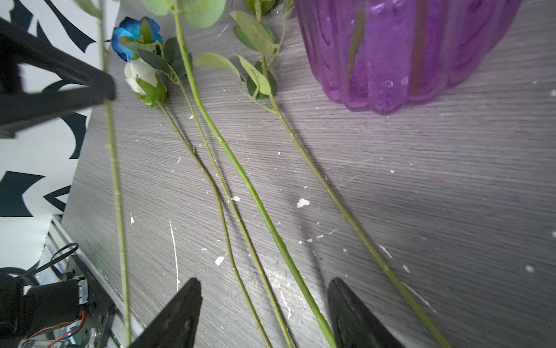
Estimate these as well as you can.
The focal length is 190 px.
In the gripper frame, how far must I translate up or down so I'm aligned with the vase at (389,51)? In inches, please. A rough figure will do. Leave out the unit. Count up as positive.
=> 4
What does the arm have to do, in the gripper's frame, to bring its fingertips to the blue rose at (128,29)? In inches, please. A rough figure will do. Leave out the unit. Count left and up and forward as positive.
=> 8, 6, 12
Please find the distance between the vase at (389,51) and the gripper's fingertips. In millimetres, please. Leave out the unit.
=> 127
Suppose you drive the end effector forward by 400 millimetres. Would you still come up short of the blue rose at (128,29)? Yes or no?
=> No
